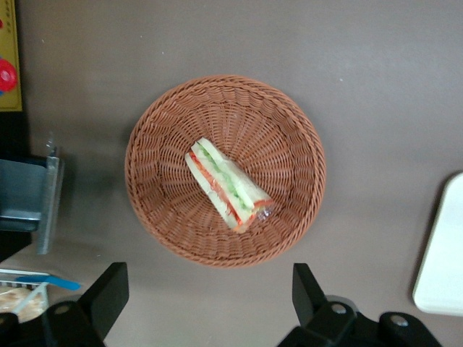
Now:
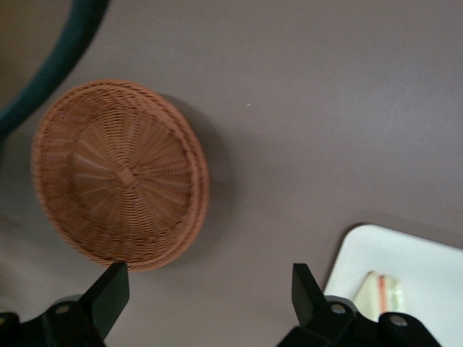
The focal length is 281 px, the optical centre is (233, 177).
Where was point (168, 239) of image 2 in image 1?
[279, 226]
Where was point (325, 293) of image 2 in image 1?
[430, 243]
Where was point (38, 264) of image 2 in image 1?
[129, 283]
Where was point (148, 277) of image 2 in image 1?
[252, 269]
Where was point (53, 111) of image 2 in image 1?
[146, 120]
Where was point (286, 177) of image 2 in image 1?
[384, 143]
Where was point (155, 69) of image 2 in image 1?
[239, 59]
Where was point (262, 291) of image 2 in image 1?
[368, 255]
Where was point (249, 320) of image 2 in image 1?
[357, 285]
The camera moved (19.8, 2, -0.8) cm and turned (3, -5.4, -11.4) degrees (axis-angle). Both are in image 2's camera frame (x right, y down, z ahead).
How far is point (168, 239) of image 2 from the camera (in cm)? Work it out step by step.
Same point in image 1: (279, 226)
Lens distortion: small
With the camera's turn undone = (279, 226) rotated by (-3, 5.4, 11.4) degrees = (295, 253)
Shift in x = 295 - 168 = 127 px
Pixels from centre = 295 - 233 = 62 px
Depth = (focal length * move right - pixels from centre * move ahead) / shift = (281 * 19.8 - 62 * (-0.8)) / 127 = (5563.8 - (-49.6)) / 127 = 5613.4 / 127 = 44.2 cm
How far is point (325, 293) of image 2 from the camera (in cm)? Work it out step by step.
Same point in image 1: (430, 243)
Lens distortion: small
With the camera's turn undone = (430, 243) rotated by (-3, 5.4, 11.4) degrees = (456, 308)
Shift in x = 456 - 325 = 131 px
Pixels from centre = 456 - 233 = 223 px
Depth = (focal length * move right - pixels from centre * move ahead) / shift = (281 * 19.8 - 223 * (-0.8)) / 131 = (5563.8 - (-178.4)) / 131 = 5742.2 / 131 = 43.8 cm
